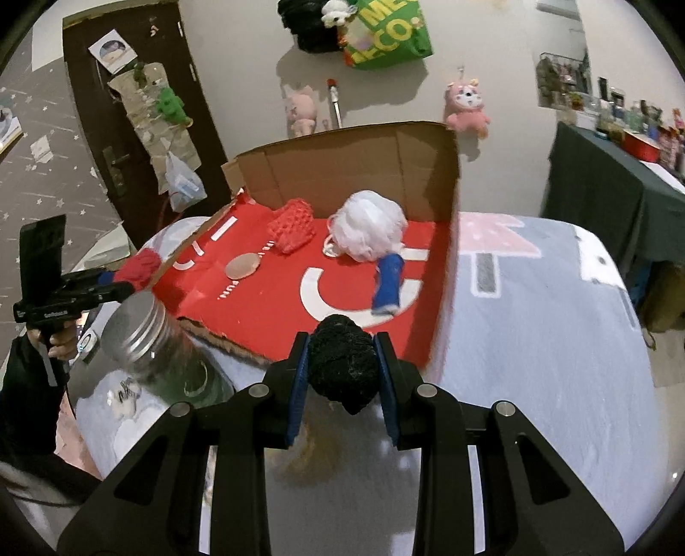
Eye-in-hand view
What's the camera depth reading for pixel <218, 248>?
The z-distance from the camera to pixel <218, 248> is 38.3 cm.

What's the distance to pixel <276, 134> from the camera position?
The depth of pixel <276, 134> is 128.9 cm.

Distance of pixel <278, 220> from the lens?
The depth of pixel <278, 220> is 34.7 cm.

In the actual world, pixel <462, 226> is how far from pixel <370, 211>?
As the crow flies, pixel <462, 226> to pixel <370, 211> is 13.6 cm.

